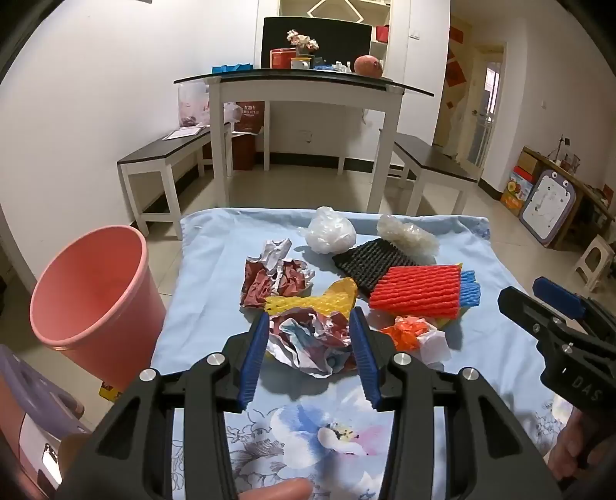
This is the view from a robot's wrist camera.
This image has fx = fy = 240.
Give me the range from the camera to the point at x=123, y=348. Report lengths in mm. It's about 192 millimeters away.
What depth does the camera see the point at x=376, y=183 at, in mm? Roughly 837 millimeters.
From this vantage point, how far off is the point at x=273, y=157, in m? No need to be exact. It's roughly 1.86 meters from the lens.
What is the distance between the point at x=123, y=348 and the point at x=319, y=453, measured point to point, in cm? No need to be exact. approx 23 centimeters
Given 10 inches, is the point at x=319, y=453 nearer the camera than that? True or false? true
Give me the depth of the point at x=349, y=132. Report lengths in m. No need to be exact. That's 1.74 meters.
